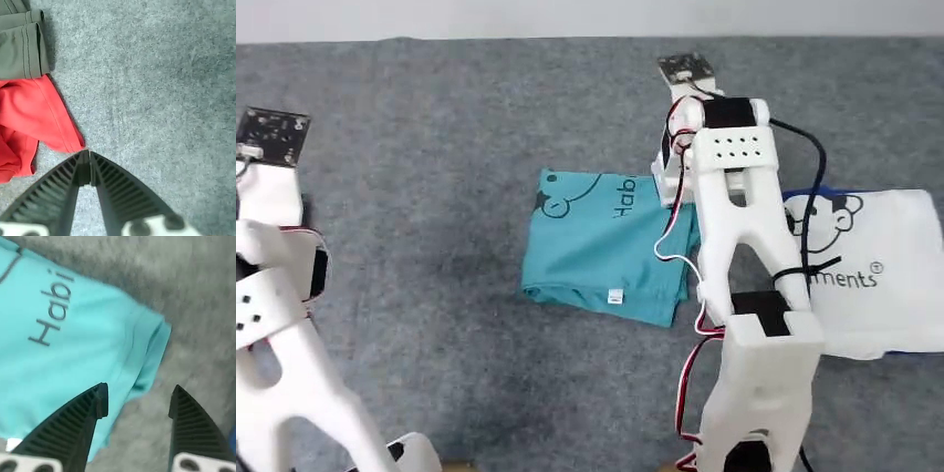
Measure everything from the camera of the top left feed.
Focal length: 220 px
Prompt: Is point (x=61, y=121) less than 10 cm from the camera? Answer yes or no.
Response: No

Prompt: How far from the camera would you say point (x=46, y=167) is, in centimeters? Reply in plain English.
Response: The depth is 28.1 cm.

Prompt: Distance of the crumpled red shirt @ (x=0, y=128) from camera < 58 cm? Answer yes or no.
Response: Yes

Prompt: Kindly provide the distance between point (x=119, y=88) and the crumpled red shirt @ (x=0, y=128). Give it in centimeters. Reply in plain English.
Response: approx 15.3 cm

